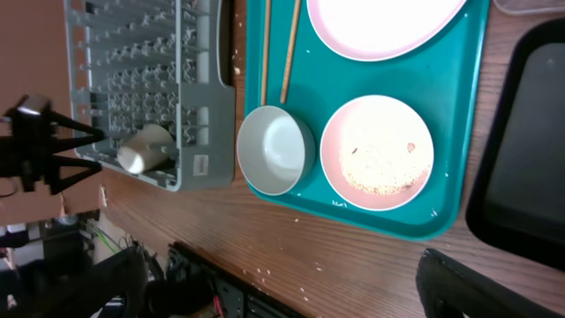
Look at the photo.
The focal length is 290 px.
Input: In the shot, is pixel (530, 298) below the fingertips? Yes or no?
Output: Yes.
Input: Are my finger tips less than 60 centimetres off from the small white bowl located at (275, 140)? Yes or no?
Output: Yes.
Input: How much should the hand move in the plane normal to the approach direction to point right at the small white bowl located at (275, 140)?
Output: Left 0.9 centimetres / down 8.2 centimetres.
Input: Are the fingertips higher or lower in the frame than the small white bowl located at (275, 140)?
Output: Lower.
